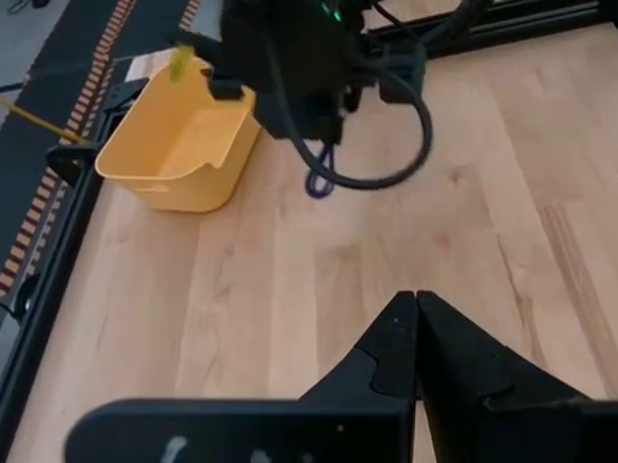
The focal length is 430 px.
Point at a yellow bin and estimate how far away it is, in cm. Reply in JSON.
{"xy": [175, 153], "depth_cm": 57.9}
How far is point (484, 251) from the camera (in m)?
0.418
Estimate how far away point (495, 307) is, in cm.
38.6
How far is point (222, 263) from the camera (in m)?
0.468
